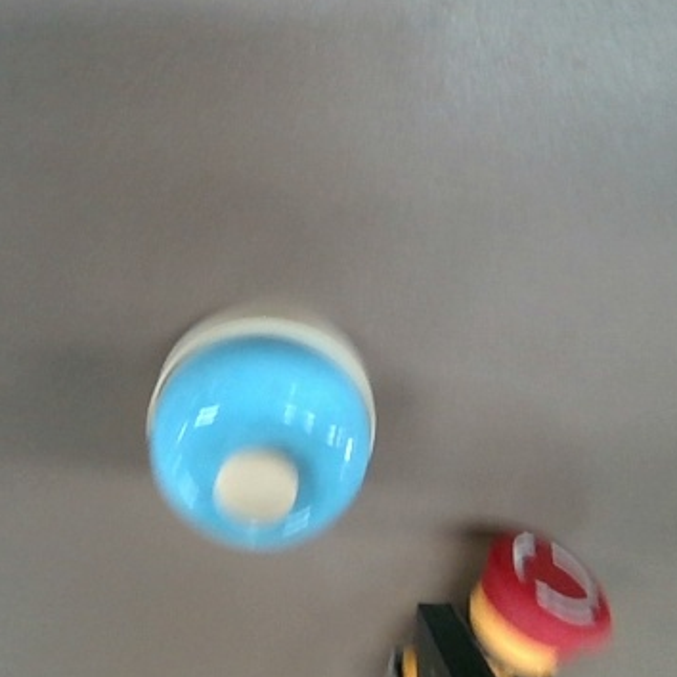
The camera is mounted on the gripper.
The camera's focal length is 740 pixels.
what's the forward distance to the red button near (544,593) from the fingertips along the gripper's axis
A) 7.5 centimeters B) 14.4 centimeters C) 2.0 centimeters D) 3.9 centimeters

D

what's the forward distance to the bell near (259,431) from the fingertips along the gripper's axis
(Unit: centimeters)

1.8 centimeters

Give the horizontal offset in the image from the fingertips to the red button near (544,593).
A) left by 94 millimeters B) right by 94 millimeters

B

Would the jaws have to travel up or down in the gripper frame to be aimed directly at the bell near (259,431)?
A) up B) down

A

